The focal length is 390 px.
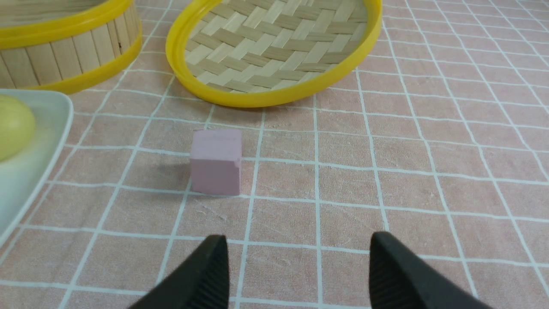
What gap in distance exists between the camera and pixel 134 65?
41.0 centimetres

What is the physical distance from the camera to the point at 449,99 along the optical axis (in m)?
0.399

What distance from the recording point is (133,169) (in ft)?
0.984

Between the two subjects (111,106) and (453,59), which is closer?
(111,106)

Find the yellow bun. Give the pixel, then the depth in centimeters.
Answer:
(13,126), 27.7 centimeters

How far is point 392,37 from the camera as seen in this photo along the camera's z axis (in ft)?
1.633

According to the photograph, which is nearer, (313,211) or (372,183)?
(313,211)

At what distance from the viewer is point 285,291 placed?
0.766 ft

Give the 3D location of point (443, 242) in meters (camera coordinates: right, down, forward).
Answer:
(0.109, 0.055, 0.267)

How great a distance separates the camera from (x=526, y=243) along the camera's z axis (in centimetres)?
27.0

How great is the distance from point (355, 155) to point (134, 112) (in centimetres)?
20.0

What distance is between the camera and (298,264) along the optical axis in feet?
0.811

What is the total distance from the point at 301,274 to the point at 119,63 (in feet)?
0.952

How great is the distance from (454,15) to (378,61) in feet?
0.649

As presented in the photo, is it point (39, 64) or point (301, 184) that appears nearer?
point (301, 184)

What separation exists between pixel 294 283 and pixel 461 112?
25.4cm

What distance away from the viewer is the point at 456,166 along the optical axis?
0.325 metres

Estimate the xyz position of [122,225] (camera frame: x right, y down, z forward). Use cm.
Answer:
(-10.7, 4.3, 26.1)
